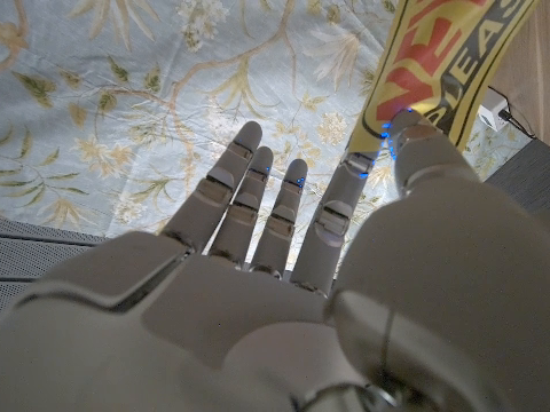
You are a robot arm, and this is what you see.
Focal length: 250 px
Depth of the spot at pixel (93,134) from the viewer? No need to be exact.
48 cm.

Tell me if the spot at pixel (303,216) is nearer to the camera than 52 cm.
Nope.

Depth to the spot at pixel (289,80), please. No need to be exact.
49 cm.

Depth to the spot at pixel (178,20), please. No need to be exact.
40 cm.

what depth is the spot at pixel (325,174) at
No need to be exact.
71 cm.

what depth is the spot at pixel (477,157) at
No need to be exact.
93 cm.

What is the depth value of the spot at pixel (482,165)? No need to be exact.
95 cm.

